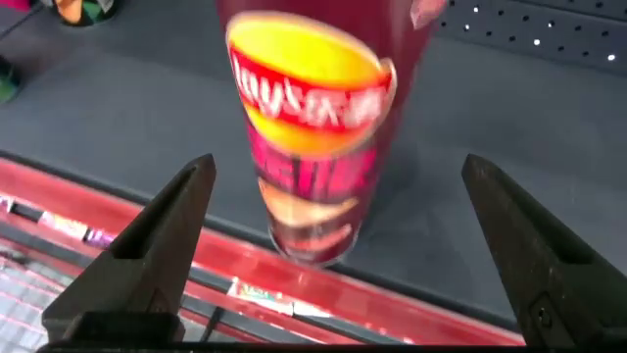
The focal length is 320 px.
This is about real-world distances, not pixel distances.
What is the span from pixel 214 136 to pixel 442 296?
0.705ft

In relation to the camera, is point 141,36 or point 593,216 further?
point 141,36

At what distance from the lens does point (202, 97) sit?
0.990 ft

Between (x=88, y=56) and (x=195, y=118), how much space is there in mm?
146

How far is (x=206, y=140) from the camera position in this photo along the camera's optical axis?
10.78 inches

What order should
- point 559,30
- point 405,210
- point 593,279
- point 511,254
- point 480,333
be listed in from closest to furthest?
1. point 593,279
2. point 511,254
3. point 480,333
4. point 405,210
5. point 559,30

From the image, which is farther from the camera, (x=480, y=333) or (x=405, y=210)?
(x=405, y=210)

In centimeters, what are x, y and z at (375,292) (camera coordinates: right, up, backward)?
(4.0, -7.7, -21.2)

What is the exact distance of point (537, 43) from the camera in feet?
1.118

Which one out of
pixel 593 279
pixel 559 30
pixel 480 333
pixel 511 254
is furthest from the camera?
pixel 559 30

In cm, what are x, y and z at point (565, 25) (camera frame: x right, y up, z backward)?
(25.1, 15.0, -32.1)

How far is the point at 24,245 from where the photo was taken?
3.335 ft

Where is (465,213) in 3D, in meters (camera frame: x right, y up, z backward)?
(0.118, -0.029, -0.249)

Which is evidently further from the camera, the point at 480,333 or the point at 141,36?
the point at 141,36

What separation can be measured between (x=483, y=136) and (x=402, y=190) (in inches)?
4.06

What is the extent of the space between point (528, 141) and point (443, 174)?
9.7 centimetres

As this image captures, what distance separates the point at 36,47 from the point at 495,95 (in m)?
0.469

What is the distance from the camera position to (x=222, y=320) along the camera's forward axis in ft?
3.102

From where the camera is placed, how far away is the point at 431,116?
0.992 feet

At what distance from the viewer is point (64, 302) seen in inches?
2.54

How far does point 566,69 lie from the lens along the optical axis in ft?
1.146

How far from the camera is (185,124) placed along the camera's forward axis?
28.3cm

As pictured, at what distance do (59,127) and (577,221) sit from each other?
0.432 metres
